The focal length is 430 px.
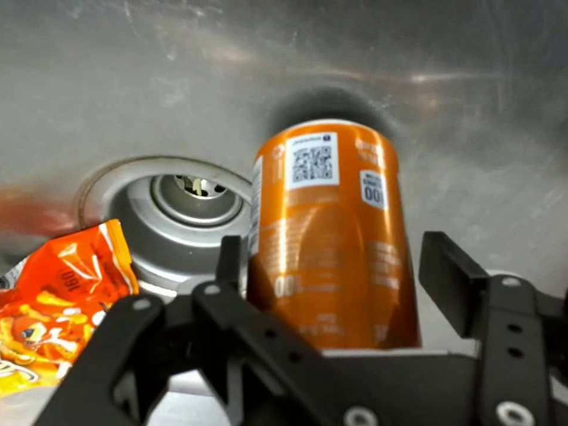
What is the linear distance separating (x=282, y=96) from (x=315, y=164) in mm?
35

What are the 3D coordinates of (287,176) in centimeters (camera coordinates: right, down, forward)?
(0.1, -1.3, 15.2)

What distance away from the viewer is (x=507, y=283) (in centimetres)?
12.0

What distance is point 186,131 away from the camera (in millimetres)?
182

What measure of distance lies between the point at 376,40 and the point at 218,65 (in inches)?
2.22

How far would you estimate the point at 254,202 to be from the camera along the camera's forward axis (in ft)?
0.54

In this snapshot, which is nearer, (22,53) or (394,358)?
(394,358)

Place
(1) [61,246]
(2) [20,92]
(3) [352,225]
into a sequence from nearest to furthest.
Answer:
(3) [352,225] < (2) [20,92] < (1) [61,246]

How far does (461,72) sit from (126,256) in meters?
0.19

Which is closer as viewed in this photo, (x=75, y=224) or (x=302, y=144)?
(x=302, y=144)

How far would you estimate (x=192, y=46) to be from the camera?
151mm

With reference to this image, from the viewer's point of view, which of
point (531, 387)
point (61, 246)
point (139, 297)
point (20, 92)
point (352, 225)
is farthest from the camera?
point (61, 246)

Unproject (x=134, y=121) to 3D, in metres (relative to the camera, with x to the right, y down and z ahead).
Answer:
(-0.063, -0.038, 0.177)

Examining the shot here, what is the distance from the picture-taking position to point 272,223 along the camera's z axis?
0.486 feet

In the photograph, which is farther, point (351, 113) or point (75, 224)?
point (75, 224)

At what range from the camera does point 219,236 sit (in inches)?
11.19

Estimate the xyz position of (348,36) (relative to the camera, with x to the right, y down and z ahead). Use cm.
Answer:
(2.2, -6.0, 14.8)

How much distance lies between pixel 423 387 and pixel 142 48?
0.14 m

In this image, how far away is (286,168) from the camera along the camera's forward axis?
0.503 ft

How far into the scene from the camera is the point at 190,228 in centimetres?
28.1

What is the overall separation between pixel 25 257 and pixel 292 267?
7.61 inches

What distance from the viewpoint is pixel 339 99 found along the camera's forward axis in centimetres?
16.6

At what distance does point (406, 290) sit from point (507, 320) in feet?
0.14
